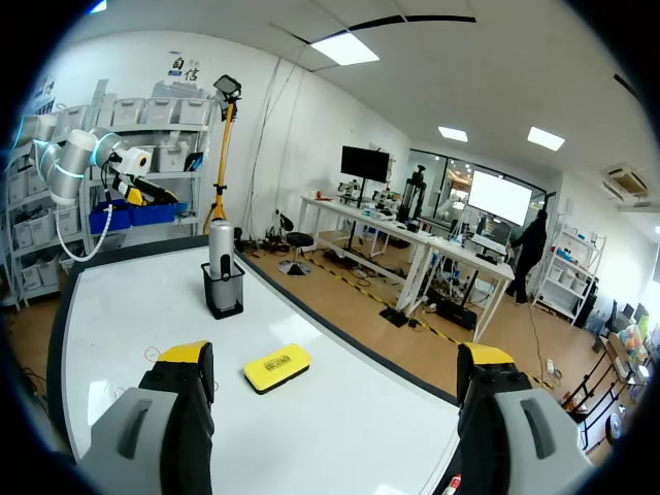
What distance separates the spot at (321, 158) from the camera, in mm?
3234 mm
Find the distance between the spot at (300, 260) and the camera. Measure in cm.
263.6 cm
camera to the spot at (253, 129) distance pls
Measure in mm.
2218 mm
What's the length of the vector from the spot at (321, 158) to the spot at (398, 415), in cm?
346.7 cm
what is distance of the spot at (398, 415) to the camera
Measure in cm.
26.4 cm
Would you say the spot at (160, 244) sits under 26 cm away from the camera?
no
